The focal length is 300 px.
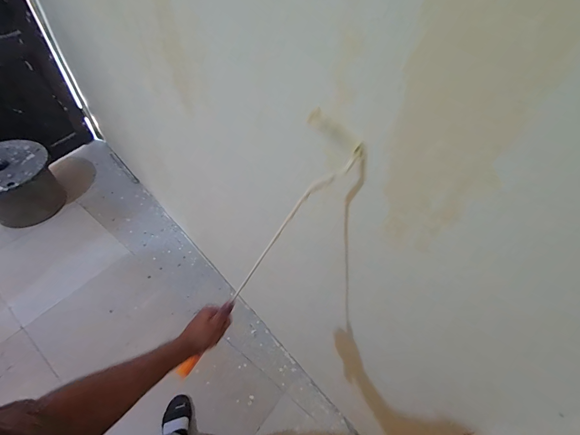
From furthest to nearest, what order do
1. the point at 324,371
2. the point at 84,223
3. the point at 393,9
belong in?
the point at 84,223 → the point at 324,371 → the point at 393,9

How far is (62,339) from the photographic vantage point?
1467mm

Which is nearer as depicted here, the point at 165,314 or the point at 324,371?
the point at 324,371

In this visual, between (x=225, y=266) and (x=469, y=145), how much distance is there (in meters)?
1.627

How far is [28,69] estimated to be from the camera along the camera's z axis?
189.2cm

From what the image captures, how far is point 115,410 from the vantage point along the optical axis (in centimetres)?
43.6

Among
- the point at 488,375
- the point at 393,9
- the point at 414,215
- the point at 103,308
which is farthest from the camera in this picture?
the point at 103,308

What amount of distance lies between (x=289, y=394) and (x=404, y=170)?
126.0 centimetres

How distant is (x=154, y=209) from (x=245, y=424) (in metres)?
1.400

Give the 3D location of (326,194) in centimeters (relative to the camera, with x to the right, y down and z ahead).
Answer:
(18.9, -11.8, 156.3)

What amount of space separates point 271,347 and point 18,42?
2.264m

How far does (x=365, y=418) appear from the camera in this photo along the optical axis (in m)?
1.278

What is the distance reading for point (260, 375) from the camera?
139.0 centimetres

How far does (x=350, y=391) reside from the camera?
4.399 ft

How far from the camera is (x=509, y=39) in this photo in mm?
291

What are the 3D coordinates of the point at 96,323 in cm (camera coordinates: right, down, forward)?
(-99.5, 54.4, 154.3)

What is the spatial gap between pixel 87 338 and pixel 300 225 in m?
1.218

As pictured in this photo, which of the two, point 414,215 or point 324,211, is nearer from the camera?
point 414,215

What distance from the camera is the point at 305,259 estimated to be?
5.252 feet

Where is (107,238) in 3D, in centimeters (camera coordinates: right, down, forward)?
(-113.2, 12.9, 185.6)

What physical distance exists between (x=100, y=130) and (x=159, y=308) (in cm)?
162.1

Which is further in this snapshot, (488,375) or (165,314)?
(165,314)

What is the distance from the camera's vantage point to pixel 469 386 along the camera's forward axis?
62.8 centimetres
